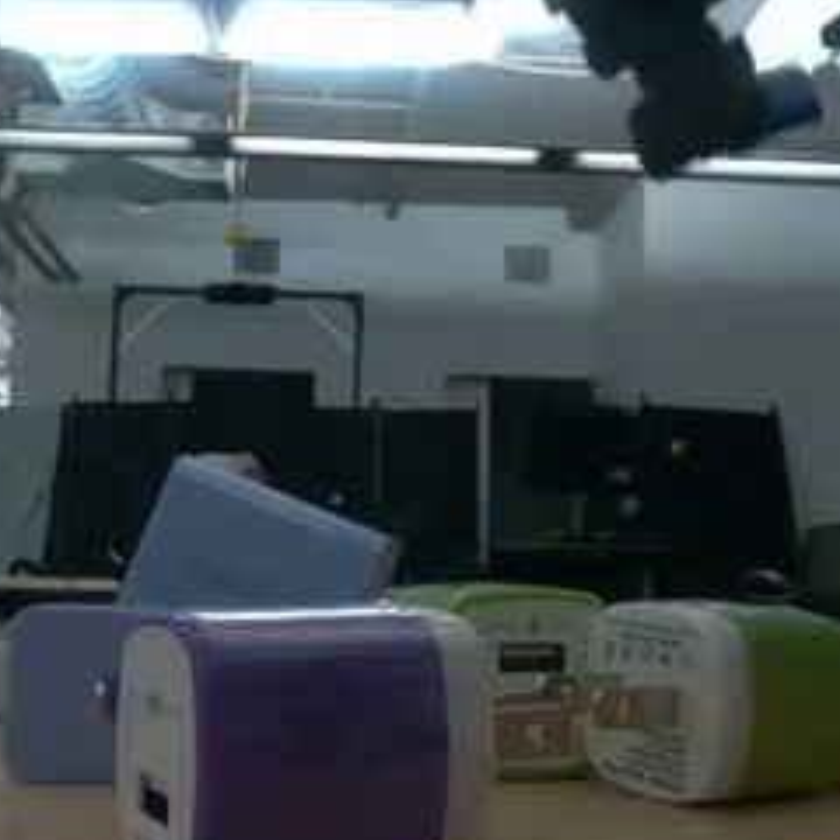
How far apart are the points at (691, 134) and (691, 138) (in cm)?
0.2
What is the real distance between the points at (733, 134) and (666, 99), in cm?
3.2
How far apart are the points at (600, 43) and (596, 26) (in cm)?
1.3
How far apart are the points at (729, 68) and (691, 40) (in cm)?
4.8
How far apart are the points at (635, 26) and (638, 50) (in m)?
0.014
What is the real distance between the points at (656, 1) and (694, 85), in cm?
5.1
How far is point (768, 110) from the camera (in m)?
0.473
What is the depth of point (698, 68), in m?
0.481
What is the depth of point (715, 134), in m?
0.479
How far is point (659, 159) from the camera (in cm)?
48.8
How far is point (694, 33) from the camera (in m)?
0.512
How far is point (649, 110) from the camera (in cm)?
49.2
